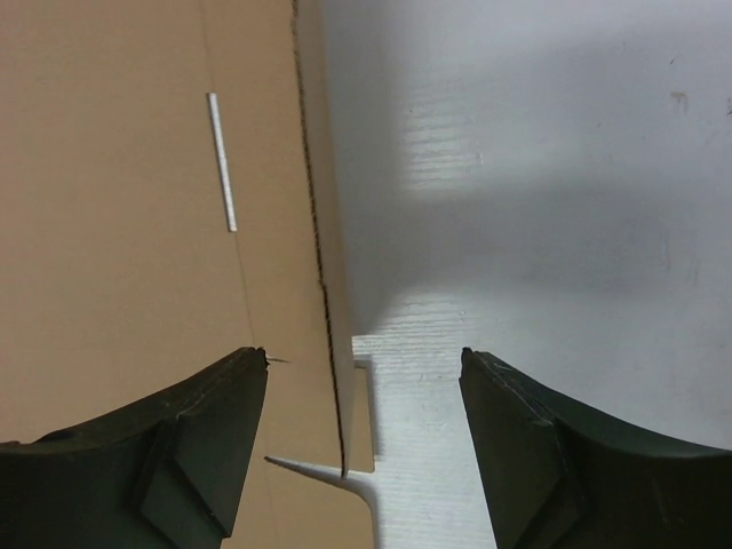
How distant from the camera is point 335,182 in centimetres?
18.7

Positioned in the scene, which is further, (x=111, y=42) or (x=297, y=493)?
(x=297, y=493)

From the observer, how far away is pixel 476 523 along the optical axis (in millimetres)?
221

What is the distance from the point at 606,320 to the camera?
17.9 cm

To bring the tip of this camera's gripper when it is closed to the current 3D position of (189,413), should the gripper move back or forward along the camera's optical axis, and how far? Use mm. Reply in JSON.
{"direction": "back", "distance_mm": 68}

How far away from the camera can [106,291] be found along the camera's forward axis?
0.230m

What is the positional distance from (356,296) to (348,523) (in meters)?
0.130

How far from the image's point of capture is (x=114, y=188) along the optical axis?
211 mm

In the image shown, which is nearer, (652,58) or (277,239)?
(652,58)

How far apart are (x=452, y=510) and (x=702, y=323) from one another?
0.141 metres

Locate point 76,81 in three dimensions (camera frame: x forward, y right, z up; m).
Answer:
(0.199, -0.129, 0.086)

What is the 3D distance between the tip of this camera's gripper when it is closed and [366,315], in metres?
0.052

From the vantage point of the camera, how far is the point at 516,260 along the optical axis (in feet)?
0.589

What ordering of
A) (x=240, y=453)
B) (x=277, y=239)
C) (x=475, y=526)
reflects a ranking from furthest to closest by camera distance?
1. (x=475, y=526)
2. (x=277, y=239)
3. (x=240, y=453)

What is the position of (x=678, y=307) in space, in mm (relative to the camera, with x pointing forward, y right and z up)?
(171, 121, -13)

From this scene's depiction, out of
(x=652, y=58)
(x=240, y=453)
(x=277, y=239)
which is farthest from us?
(x=277, y=239)

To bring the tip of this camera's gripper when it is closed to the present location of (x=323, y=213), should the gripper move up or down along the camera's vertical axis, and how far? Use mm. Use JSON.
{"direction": "up", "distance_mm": 44}

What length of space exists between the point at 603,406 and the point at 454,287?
3.20 inches

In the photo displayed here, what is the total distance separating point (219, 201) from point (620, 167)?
0.534 ft

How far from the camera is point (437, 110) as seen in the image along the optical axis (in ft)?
0.558

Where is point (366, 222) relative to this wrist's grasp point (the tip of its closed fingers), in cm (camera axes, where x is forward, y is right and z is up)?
(4.0, 0.4, 4.0)

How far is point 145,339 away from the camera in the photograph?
0.765ft

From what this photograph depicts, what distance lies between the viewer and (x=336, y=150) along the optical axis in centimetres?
18.3

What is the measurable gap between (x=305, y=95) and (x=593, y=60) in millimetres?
105

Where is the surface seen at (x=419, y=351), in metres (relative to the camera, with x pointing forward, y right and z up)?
(0.201, 0.025, -0.035)

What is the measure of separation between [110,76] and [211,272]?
9.6cm

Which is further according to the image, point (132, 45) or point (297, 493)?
point (297, 493)
